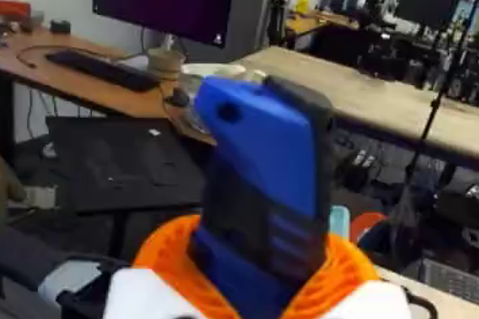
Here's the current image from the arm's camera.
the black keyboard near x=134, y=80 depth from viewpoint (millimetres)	1729
